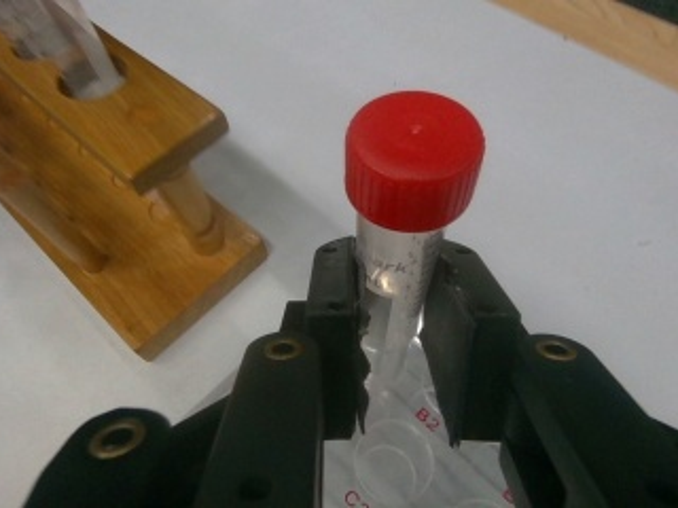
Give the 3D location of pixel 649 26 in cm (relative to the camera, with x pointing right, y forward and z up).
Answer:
(22.3, 32.5, 16.4)

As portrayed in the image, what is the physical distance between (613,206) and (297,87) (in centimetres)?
18.2

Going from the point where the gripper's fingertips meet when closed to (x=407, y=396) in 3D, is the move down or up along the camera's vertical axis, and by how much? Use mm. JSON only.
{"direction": "down", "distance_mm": 46}

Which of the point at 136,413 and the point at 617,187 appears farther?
the point at 617,187

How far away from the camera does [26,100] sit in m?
0.251

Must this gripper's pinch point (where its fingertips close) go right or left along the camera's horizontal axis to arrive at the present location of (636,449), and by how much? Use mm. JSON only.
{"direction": "right", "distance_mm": 23}

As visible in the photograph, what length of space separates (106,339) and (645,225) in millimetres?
248

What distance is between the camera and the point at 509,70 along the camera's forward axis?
27.3 cm

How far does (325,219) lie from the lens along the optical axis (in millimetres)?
223

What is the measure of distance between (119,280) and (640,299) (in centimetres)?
22.1

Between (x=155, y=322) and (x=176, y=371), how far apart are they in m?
0.022

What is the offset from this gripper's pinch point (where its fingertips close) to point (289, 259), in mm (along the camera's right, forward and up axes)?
(-33, 100, 4)

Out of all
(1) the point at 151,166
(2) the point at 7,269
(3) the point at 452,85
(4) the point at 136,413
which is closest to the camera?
(4) the point at 136,413

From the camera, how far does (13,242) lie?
0.221 m

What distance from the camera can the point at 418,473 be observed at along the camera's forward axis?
160 mm

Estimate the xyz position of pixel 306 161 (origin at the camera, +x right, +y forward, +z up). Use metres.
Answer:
(-0.017, 0.242, 0.048)

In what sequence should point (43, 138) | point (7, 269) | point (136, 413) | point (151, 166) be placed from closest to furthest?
point (136, 413)
point (151, 166)
point (7, 269)
point (43, 138)

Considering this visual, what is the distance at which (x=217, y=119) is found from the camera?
139 mm

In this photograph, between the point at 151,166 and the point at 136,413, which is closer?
the point at 136,413

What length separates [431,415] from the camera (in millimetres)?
169

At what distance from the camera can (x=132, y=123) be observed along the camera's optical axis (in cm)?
13.8

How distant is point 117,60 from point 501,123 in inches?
7.48

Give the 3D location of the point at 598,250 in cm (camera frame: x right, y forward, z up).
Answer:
(11.9, 20.8, 0.1)

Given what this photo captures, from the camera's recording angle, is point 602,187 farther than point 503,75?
No

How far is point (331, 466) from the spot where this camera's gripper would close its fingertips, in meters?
0.085

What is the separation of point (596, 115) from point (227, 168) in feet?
0.669

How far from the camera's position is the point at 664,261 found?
0.204 m
